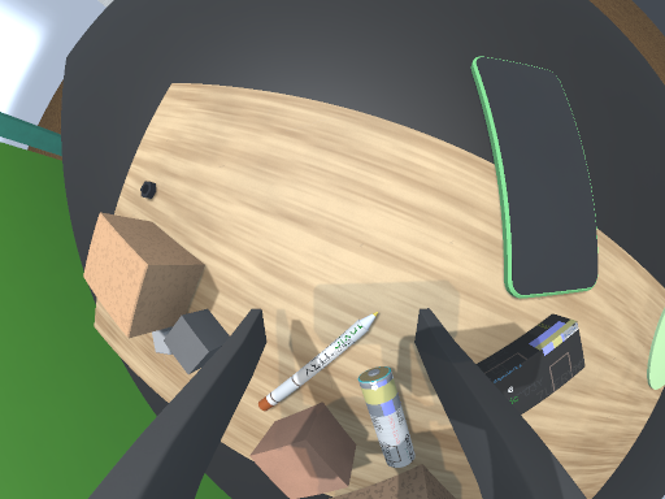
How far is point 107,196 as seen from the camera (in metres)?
0.184

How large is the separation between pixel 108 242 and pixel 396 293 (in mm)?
170

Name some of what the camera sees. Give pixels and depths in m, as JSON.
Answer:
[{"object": "block", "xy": [195, 339], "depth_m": 0.127}, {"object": "box", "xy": [537, 363], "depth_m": 0.095}, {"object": "cube", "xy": [307, 454], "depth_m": 0.101}, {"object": "phone", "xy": [538, 181], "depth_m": 0.115}, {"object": "pen", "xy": [318, 363], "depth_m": 0.134}, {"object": "battery", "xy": [387, 416], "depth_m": 0.116}]

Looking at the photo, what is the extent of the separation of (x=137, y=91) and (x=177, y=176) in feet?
0.486

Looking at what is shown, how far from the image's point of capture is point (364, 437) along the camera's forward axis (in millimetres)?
134

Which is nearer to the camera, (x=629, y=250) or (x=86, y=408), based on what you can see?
(x=629, y=250)

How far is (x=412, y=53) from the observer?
0.139 metres

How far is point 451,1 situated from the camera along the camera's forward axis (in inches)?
5.29

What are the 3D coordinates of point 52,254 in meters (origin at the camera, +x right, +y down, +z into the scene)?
(-0.686, 0.011, 0.377)

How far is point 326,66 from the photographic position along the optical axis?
5.88 inches

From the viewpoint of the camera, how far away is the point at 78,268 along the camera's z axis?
442 millimetres

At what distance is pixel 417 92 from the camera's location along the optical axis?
0.453 feet

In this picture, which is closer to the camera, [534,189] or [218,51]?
[534,189]

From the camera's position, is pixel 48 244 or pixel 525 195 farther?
pixel 48 244

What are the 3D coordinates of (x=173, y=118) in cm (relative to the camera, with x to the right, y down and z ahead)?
(-13.2, -10.9, 17.1)

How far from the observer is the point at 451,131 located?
0.439 feet

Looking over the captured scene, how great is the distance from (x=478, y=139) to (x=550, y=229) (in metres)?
0.068

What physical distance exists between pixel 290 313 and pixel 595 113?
0.276 m
